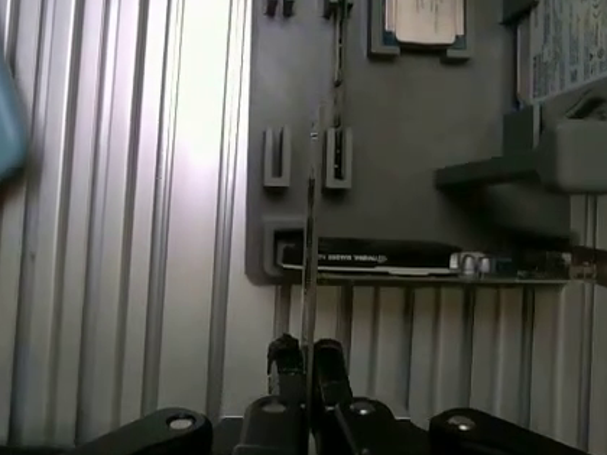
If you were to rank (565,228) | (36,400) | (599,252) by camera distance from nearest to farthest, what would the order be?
(599,252) < (36,400) < (565,228)

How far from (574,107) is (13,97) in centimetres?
30.1

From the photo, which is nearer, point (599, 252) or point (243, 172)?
point (599, 252)

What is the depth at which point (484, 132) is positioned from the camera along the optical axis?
364mm

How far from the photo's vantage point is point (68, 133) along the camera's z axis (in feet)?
1.107

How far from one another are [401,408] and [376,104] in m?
0.191

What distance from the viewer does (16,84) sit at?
0.331 meters

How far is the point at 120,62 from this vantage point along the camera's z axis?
34.2cm

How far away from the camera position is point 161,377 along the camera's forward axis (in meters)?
0.347

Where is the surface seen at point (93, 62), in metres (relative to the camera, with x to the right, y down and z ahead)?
(-0.131, -0.102, 0.339)

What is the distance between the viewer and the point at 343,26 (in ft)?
1.147

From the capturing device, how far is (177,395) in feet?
1.143

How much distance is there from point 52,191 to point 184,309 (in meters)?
0.109

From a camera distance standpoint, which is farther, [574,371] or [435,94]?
[574,371]

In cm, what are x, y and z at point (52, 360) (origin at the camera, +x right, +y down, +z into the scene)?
(-15.2, 8.1, 33.6)

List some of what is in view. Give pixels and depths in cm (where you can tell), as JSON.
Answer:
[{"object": "ram", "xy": [310, 234]}, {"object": "holder", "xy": [405, 161], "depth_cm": 35.7}, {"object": "silver processor chip", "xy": [422, 7], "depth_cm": 34.5}]

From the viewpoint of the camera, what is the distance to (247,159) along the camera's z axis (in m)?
0.346

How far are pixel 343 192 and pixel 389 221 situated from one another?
0.034 metres
